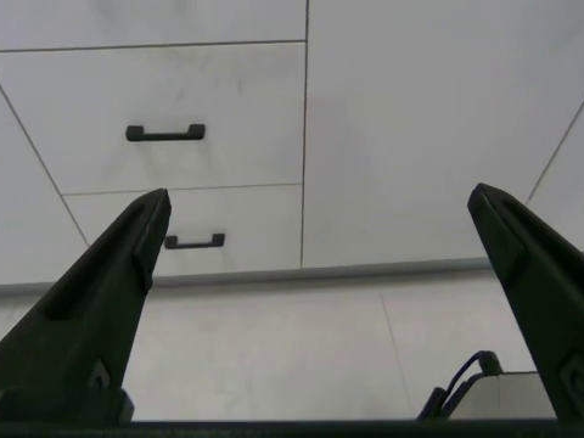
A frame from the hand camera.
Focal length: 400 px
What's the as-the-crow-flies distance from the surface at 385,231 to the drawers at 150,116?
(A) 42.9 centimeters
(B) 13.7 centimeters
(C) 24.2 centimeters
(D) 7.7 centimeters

(A) 42.9 centimeters

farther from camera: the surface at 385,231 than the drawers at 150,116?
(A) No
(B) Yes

(B) Yes

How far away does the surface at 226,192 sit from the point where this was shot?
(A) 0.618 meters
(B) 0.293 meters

(A) 0.618 meters

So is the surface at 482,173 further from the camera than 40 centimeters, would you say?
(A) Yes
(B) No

(A) Yes

